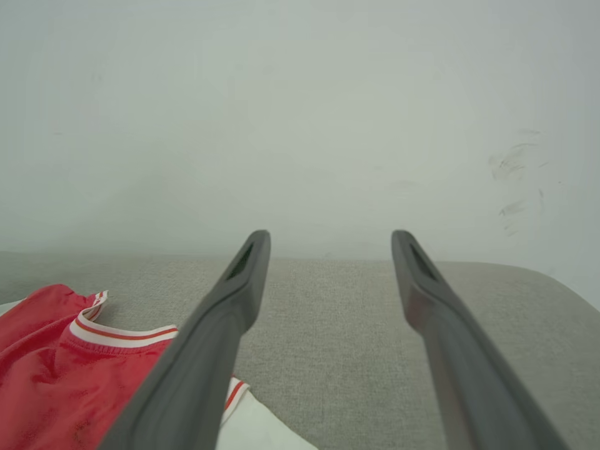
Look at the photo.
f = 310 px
Tell me how far it is between the surface at x=544, y=167 and the surface at x=578, y=213. Give it in inches. -> 5.0 in
Range to the surface at x=20, y=435? Give it in inches. -> 8.0 in
nearer the camera? the pale wall at x=329, y=125 or the surface at x=103, y=356 -> the surface at x=103, y=356
